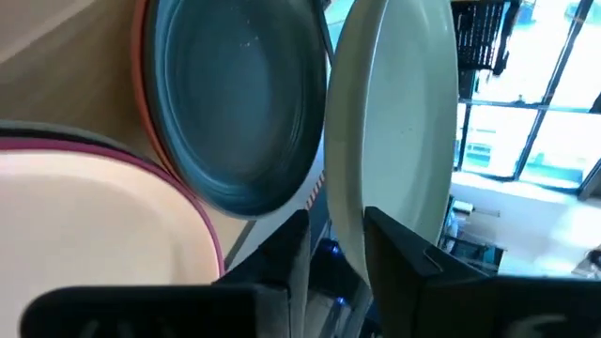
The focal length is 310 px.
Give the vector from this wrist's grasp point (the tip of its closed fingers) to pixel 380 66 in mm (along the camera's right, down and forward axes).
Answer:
(32, -79, 66)

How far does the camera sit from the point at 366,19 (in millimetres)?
116

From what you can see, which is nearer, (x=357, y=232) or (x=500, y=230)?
(x=357, y=232)

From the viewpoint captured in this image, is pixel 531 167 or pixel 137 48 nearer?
pixel 137 48

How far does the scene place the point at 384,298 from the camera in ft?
0.27

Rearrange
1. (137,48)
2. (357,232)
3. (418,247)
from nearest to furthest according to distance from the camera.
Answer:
(418,247), (357,232), (137,48)

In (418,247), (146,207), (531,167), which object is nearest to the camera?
(418,247)

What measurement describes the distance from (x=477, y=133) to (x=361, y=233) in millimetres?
4932

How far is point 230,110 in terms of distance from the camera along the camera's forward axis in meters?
0.21

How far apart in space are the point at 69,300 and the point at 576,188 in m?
5.72

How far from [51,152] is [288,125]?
0.596 ft

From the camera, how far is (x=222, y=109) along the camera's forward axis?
205mm

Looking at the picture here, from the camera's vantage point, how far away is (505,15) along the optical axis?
197.1 centimetres

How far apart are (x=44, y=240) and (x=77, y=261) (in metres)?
0.02

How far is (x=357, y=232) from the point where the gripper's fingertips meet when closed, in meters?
0.01

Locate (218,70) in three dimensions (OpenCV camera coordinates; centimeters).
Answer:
(-5.8, -6.5, 19.9)

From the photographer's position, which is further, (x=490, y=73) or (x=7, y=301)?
(x=490, y=73)

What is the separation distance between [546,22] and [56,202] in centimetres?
409.3

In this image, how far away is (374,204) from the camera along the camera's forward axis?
0.601 feet

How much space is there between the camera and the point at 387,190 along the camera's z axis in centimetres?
20.0

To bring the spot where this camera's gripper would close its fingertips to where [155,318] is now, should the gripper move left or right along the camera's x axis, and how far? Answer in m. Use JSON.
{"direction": "left", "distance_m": 0.028}

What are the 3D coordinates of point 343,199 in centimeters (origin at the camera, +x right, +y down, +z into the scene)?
(1.4, 1.1, 11.9)

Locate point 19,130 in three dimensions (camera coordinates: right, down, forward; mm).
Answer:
(-110, -15, 115)

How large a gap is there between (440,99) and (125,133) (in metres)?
0.22

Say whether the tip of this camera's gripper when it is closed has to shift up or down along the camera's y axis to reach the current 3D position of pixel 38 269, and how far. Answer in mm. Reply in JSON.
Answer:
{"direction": "down", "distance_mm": 26}

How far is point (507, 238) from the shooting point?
4.90 meters

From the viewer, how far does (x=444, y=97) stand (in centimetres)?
23.4
